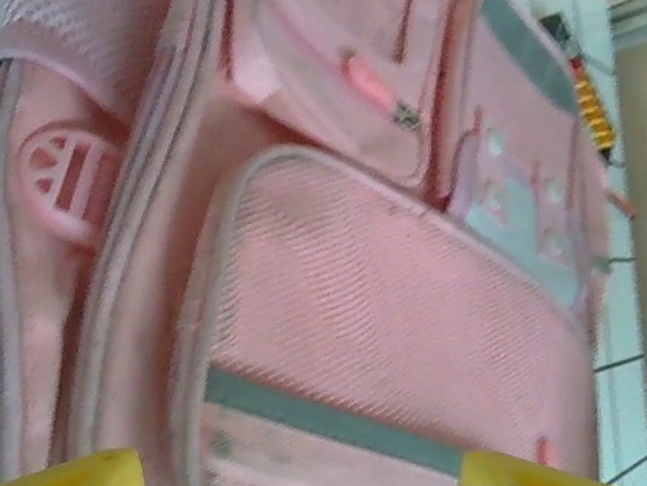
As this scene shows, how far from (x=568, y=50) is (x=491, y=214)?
311 mm

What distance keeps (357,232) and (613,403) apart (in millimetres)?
470

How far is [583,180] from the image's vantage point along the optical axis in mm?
390

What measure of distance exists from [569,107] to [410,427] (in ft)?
0.90

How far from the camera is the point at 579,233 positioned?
14.31 inches

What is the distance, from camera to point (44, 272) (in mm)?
152

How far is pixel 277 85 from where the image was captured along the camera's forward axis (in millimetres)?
214

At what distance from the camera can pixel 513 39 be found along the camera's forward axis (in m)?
0.36

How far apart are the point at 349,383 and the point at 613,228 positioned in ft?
1.70

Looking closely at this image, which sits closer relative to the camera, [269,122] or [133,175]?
[133,175]

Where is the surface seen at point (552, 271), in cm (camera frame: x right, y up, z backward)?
(11.7, -1.5, -32.2)

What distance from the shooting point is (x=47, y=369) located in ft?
0.49

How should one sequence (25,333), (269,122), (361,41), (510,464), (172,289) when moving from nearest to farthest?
(510,464) → (25,333) → (172,289) → (269,122) → (361,41)

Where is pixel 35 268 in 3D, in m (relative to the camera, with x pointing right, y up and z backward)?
(-0.072, -0.006, -0.151)

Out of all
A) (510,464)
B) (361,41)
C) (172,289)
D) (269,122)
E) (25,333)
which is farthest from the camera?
(361,41)

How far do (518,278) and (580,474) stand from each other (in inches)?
3.65

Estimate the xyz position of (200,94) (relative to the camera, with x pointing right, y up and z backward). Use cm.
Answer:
(-3.7, 4.5, -18.6)

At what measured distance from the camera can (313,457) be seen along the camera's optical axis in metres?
0.18

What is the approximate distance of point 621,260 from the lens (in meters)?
0.64

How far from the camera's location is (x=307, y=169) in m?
0.21

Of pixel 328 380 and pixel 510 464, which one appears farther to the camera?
pixel 328 380

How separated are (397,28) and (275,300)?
15.7 centimetres

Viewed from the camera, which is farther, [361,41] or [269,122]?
[361,41]
